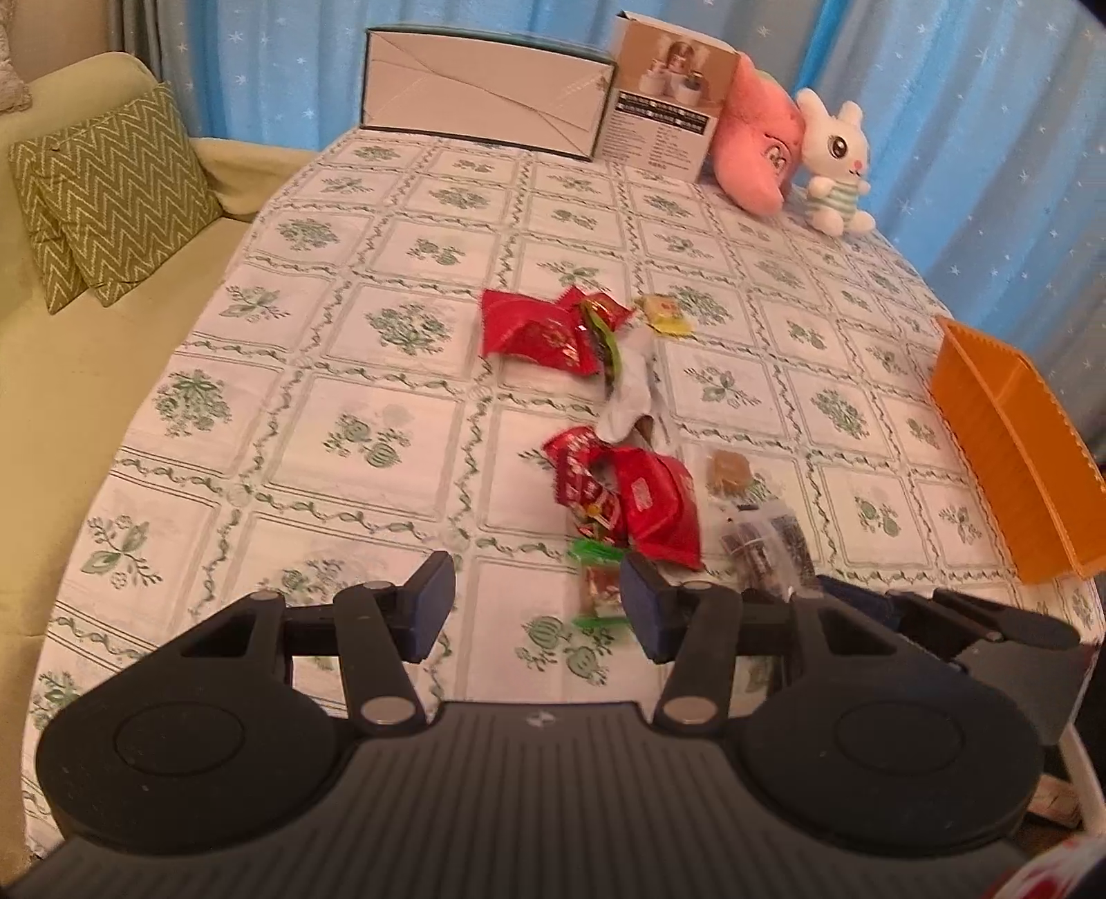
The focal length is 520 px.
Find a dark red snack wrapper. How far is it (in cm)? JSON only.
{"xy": [654, 485], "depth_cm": 22.6}
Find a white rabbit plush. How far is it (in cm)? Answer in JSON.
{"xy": [835, 144], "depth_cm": 47.6}
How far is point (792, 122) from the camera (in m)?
0.500
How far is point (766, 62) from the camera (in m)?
0.570
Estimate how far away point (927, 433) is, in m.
0.343
